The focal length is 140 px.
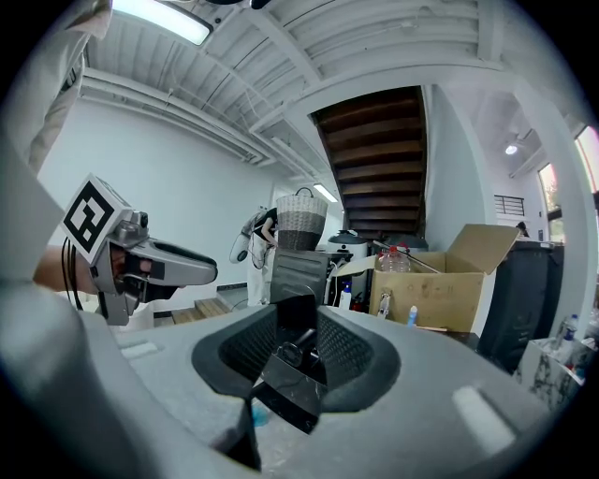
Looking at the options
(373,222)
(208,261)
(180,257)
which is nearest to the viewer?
(180,257)

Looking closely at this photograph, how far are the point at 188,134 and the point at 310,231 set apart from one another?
215.2 cm

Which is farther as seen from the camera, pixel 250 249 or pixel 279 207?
pixel 250 249

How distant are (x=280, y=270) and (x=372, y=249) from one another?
5.885 feet

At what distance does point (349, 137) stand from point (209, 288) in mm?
2819

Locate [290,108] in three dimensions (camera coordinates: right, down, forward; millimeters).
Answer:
(-65, -1410, 1233)

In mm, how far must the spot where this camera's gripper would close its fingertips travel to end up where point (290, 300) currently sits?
739

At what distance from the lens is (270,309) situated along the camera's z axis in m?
0.097

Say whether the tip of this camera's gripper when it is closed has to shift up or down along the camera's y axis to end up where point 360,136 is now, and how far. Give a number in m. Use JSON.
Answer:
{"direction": "up", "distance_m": 1.247}

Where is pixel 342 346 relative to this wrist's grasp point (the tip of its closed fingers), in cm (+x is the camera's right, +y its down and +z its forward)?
(3.5, 1.6, -3.3)

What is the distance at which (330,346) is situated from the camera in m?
0.083

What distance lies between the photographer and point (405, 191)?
1655mm

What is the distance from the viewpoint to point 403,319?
1.699ft

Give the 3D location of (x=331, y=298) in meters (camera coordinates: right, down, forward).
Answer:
(0.248, 0.439, 0.937)

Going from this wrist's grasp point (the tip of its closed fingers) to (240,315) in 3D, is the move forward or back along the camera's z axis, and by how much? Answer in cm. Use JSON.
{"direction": "back", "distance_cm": 3.0}

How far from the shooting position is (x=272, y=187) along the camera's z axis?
2.789 m

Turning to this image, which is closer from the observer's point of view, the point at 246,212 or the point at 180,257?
the point at 180,257

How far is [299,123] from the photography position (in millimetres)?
1460

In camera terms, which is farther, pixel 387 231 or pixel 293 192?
pixel 293 192

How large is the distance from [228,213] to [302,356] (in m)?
2.194

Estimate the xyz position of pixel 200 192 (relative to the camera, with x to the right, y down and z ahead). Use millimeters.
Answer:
(-1332, -620, 1706)

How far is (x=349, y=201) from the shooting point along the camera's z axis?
2305 millimetres

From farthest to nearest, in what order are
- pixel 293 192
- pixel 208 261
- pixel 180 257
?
pixel 293 192, pixel 208 261, pixel 180 257

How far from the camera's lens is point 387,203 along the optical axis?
194.4cm

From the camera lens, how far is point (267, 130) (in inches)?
71.66

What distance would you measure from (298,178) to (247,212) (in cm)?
139.2

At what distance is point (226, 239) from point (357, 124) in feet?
7.882
